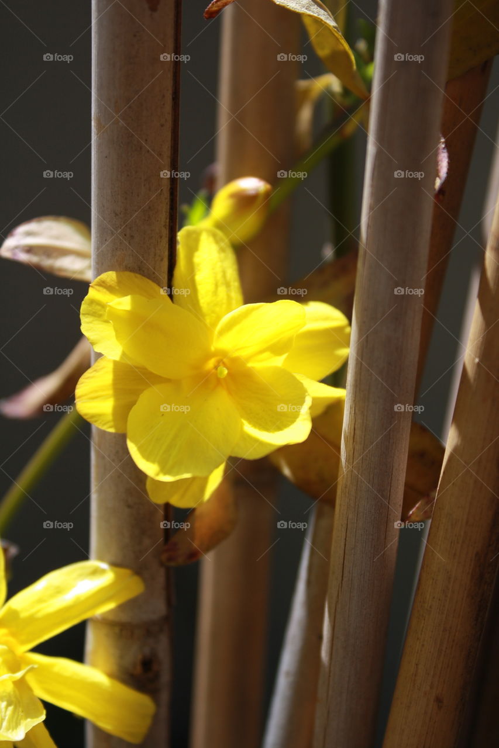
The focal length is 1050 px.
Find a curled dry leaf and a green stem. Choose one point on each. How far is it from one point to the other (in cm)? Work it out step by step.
Curled dry leaf: pixel (326, 461), depth ≈ 17.0 cm
Green stem: pixel (314, 159), depth ≈ 19.4 cm
Difference across the image ≈ 5.4 cm
Depth difference = 19.4 − 17.0 = 2.4 cm
Distance = √(difference across the image² + depth difference²) = √(5.4² + 2.4²) = 5.9 cm
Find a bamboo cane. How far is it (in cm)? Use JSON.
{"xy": [453, 186], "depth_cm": 16.4}
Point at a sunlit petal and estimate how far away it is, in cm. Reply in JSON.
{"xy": [183, 429], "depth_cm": 15.0}
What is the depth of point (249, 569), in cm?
23.5
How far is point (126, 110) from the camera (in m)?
0.150
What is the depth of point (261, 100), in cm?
20.7
